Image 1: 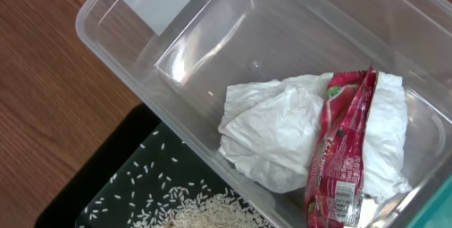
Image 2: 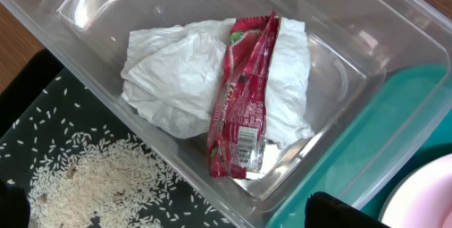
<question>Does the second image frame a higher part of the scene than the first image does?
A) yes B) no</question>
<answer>B) no</answer>
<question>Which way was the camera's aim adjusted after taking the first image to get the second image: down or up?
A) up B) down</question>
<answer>B) down</answer>
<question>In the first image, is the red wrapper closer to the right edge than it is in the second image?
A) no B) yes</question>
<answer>B) yes</answer>
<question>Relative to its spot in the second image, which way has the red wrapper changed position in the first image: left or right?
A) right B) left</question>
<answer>A) right</answer>
